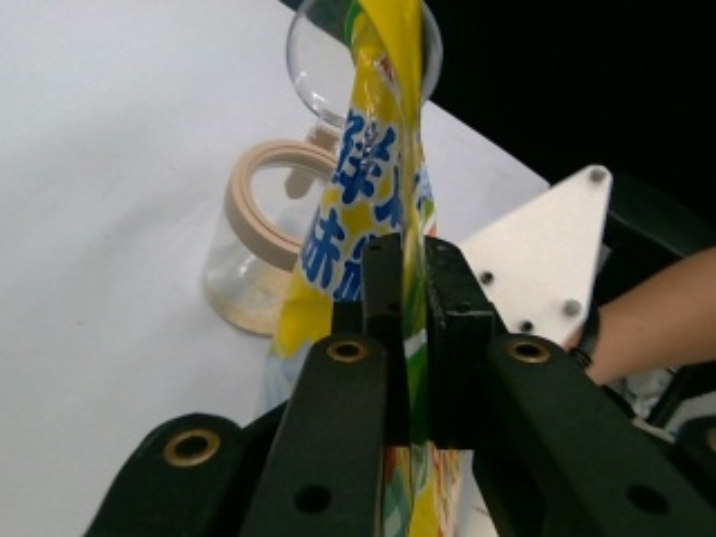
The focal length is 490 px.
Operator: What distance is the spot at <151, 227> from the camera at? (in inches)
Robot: 12.4 inches from the camera.
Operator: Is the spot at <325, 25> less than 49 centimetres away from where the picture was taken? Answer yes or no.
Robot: yes
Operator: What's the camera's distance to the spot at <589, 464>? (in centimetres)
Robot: Looks like 5.3 centimetres.
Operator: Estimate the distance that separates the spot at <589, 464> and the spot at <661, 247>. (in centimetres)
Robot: I get 44.7 centimetres.
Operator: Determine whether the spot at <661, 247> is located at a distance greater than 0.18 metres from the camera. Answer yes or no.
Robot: yes
